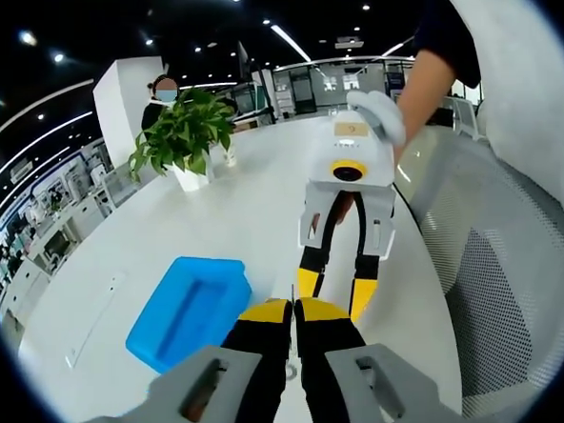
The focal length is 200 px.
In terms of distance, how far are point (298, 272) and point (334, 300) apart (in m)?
0.078

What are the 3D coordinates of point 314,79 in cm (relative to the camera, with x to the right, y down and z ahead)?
(89.6, -375.9, 479.2)

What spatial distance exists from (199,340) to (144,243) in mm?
357

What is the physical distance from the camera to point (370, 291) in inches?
6.06

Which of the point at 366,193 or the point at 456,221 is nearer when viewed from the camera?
the point at 366,193

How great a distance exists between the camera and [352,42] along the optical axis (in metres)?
3.700

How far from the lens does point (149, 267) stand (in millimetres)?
347

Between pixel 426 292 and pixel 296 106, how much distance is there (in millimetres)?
6030

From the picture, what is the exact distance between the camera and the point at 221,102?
0.570 metres

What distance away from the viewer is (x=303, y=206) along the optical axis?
0.415 metres

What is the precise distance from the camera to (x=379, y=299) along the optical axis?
20.1 cm

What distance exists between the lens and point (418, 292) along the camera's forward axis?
18.8cm

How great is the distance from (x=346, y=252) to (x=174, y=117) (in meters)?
0.609

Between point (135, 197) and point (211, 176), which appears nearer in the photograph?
point (211, 176)

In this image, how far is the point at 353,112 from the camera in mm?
138

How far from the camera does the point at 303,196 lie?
0.449 metres

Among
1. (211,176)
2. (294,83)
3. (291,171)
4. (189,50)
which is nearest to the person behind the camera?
(291,171)

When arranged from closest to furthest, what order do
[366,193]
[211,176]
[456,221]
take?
[366,193] < [456,221] < [211,176]

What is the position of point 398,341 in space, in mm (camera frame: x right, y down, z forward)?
(119, 136, 150)

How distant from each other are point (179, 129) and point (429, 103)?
1.881 ft

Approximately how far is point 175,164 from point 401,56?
6647 millimetres

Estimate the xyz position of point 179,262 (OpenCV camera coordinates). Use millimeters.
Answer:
(-153, 76, 266)

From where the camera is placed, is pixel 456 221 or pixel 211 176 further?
pixel 211 176
